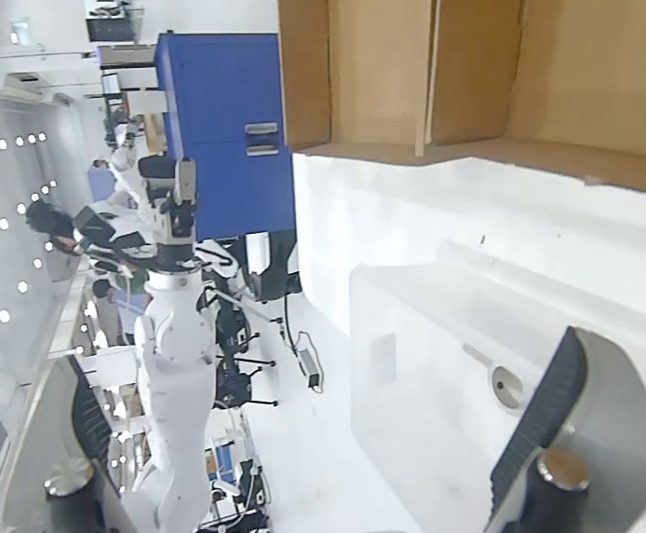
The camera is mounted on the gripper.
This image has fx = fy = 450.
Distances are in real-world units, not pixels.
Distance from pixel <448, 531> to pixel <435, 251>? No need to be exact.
255mm
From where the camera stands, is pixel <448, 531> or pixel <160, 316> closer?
Pixel <448, 531>
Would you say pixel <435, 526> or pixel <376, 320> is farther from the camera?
Pixel <376, 320>
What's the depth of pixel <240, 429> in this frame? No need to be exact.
4575mm
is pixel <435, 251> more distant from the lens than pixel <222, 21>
No
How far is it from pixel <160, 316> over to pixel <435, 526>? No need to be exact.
413mm
